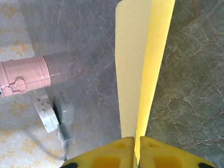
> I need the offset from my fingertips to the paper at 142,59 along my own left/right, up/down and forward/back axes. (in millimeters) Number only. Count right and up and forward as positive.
[4, 24, 71]
